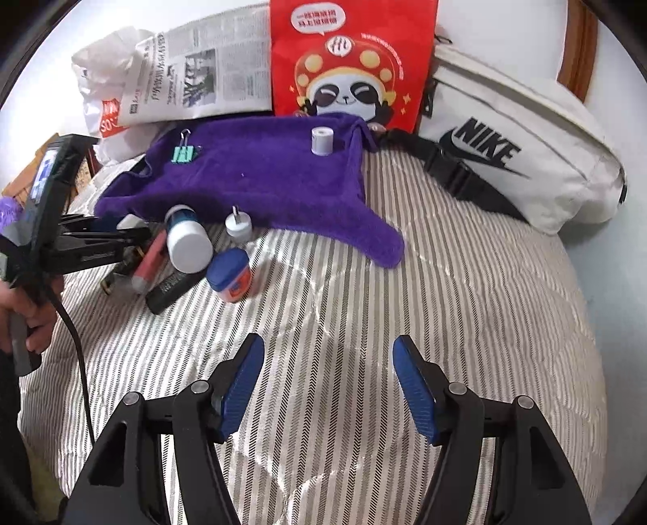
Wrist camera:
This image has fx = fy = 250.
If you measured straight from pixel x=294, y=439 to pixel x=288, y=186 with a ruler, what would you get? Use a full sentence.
Pixel x=288, y=186 lies at a distance from pixel x=294, y=439 of about 24.3cm.
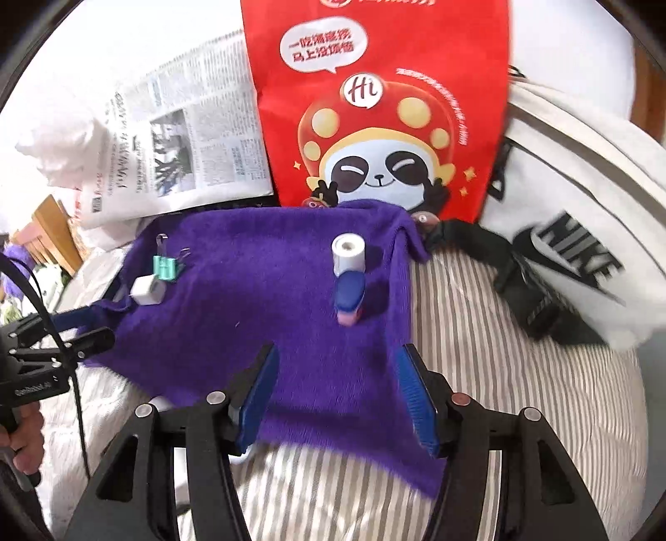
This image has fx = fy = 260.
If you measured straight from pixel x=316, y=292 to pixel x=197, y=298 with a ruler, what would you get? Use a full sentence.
Pixel x=197, y=298 lies at a distance from pixel x=316, y=292 of about 12.4cm.
